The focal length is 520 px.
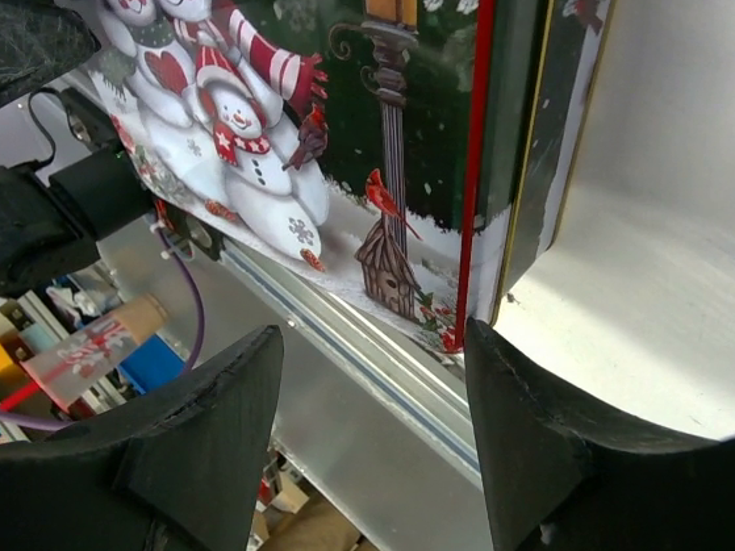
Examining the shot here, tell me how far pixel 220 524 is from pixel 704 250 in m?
0.14

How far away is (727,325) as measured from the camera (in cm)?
15.1

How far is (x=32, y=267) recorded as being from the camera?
0.38 metres

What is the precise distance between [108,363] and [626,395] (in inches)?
30.40

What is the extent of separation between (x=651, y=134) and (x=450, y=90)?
71mm

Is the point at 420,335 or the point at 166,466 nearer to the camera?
the point at 166,466

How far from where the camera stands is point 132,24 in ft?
0.50

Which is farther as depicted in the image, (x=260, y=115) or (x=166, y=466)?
(x=260, y=115)

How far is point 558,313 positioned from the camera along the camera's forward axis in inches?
8.01

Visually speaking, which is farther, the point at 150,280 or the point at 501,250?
the point at 150,280

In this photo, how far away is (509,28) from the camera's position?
3.40 inches

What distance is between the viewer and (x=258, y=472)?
12.5 centimetres

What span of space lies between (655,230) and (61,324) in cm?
329.0

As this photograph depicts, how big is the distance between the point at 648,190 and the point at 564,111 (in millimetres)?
40

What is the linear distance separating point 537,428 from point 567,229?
0.11 metres

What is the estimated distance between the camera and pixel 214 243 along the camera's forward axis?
1.417 ft

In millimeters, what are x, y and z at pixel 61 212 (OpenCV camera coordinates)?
(-226, -47, 390)

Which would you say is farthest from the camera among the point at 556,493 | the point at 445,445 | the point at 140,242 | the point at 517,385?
the point at 140,242

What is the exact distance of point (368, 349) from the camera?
36.6 cm

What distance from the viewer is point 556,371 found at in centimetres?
22.7

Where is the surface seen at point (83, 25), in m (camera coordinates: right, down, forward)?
(-0.081, -0.071, 0.148)

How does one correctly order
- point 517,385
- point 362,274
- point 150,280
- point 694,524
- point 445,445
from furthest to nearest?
1. point 150,280
2. point 445,445
3. point 362,274
4. point 517,385
5. point 694,524

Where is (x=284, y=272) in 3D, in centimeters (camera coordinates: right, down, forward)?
(-6.1, -0.2, 39.1)
